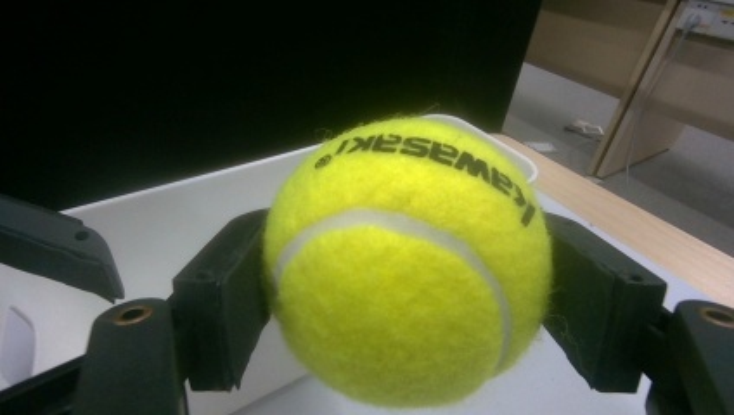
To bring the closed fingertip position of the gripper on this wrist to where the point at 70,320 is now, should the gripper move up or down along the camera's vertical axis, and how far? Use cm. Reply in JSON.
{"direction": "down", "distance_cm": 5.4}

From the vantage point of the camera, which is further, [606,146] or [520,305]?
[606,146]

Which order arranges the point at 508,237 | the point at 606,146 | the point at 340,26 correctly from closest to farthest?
the point at 508,237, the point at 340,26, the point at 606,146

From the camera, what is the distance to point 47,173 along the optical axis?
982 mm

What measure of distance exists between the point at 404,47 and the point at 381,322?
1314 mm

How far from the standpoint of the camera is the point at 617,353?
2.64 inches

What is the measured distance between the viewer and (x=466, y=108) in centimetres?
142.6

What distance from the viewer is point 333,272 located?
0.200 feet

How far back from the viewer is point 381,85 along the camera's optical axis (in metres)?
1.319

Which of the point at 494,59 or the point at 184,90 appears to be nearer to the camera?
the point at 184,90

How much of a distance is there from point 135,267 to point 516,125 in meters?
2.169

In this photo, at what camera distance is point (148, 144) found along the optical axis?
3.487 feet

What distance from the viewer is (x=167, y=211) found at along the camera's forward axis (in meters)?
0.209

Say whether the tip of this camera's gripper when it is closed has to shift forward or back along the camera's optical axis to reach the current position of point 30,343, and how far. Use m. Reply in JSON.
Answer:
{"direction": "forward", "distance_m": 0.064}

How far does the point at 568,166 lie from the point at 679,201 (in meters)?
0.444

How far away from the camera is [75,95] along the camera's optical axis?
909 millimetres

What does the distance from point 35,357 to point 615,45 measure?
184.3 cm

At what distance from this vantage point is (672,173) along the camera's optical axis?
171.9 centimetres

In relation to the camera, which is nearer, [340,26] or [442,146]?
[442,146]

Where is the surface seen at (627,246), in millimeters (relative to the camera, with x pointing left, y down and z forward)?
(-224, 34, 320)

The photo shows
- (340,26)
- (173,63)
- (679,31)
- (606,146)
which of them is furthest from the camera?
(606,146)

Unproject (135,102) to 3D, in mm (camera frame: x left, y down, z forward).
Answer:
(606, -275, 983)

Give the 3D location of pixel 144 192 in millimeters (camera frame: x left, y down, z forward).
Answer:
(119, -8, 201)

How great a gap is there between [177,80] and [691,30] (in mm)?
1606

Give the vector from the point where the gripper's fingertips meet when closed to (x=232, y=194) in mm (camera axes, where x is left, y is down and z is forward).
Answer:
(89, -14, 113)

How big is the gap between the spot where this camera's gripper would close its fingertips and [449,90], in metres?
1.409

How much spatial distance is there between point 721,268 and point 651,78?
138.4 centimetres
